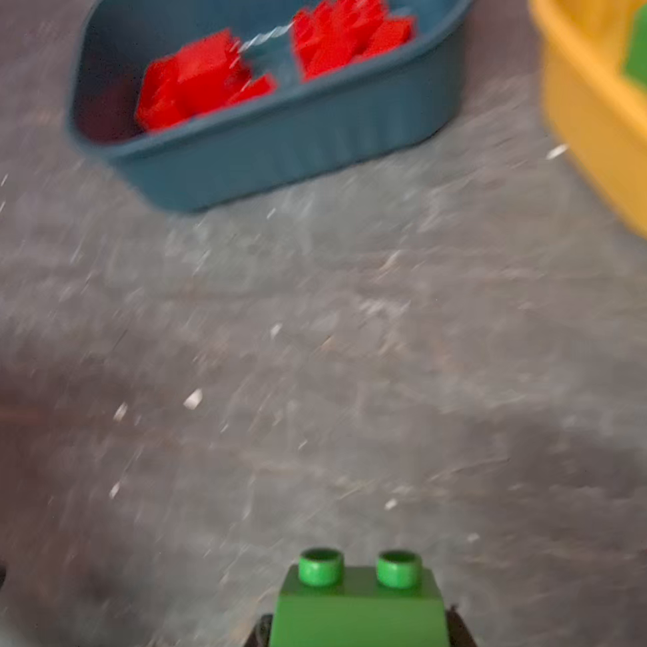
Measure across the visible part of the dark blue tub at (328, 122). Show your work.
Physical size ≈ 23.2 cm
Edges: (70, 105), (458, 105)
Size in pixels = 458 - 70 = 388 px
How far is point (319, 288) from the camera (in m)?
0.260
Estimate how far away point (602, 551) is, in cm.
18.2
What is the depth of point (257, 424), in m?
0.241
